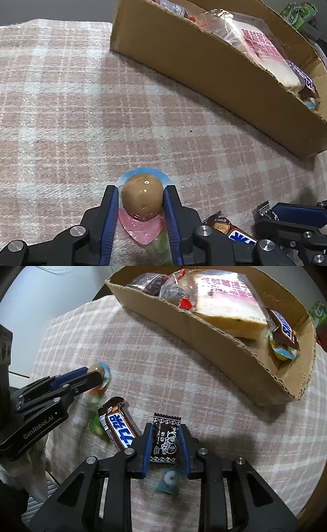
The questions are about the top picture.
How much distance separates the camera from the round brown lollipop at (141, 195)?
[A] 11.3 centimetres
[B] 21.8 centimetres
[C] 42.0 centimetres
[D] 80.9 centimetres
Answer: [A] 11.3 centimetres
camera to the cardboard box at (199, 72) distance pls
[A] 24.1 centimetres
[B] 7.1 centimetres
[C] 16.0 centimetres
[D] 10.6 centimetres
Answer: [C] 16.0 centimetres
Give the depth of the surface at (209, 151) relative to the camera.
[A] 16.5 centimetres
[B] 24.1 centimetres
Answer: [A] 16.5 centimetres
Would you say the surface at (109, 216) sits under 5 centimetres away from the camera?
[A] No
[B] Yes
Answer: [A] No
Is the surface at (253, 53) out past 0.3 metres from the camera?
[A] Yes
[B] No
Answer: [B] No
